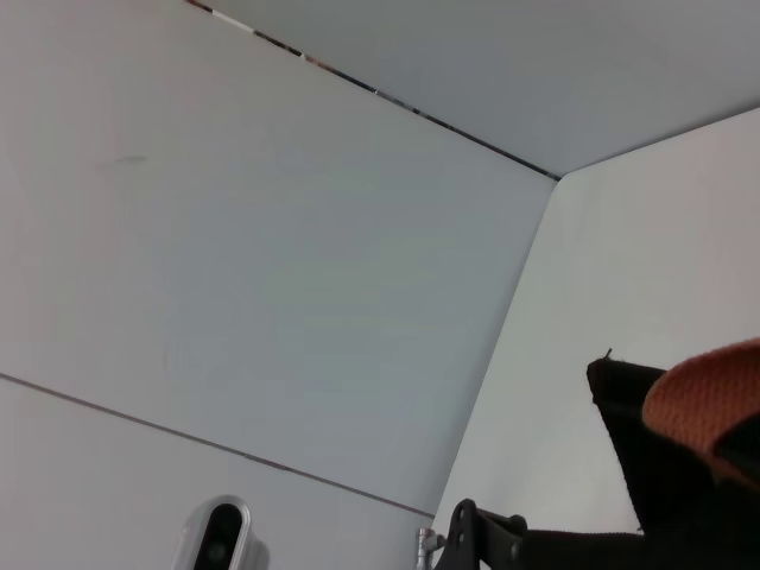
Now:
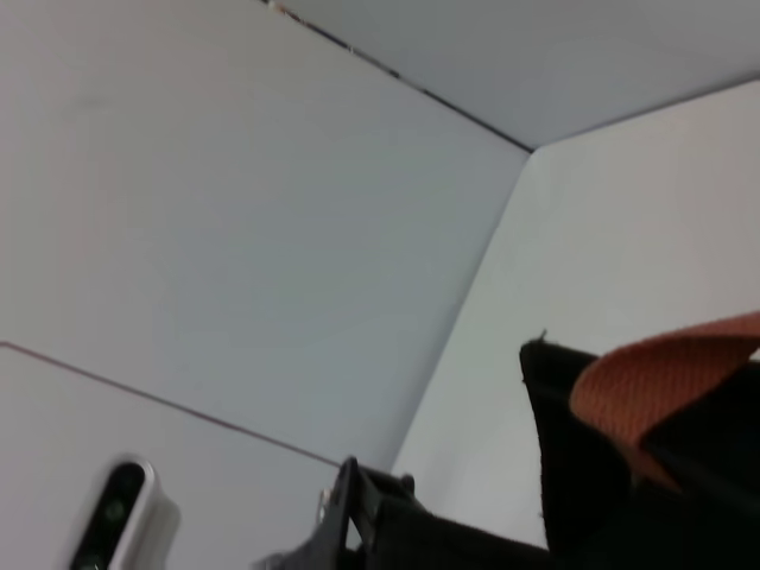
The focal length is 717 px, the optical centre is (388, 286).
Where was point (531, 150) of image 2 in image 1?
[558, 178]
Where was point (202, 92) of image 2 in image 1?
[238, 144]
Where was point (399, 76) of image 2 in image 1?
[420, 113]
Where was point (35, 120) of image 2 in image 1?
[84, 181]
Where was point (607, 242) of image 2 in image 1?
[638, 266]
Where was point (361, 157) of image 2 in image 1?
[392, 195]
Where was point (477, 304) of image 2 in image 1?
[514, 331]
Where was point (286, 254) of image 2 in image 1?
[325, 293]
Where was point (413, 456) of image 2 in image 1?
[460, 485]
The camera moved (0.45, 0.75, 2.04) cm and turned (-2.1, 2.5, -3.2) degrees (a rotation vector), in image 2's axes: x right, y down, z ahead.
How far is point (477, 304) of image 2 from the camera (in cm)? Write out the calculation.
Match in image 1: (514, 331)
Lens distortion: small
With the camera's turn undone = (514, 331) rotated by (2.1, -2.5, 3.2) degrees = (480, 310)
Shift in y = 310 - 304 = 6 px, too small to triangulate
Depth by eye ≈ 75.4 cm
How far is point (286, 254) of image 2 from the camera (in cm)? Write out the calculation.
Match in image 1: (325, 293)
Lens distortion: small
With the camera's turn undone = (325, 293) rotated by (2.1, -2.5, 3.2) degrees = (294, 262)
Shift in x = 294 - 286 = 8 px, too small to triangulate
Depth by eye ≈ 73.1 cm
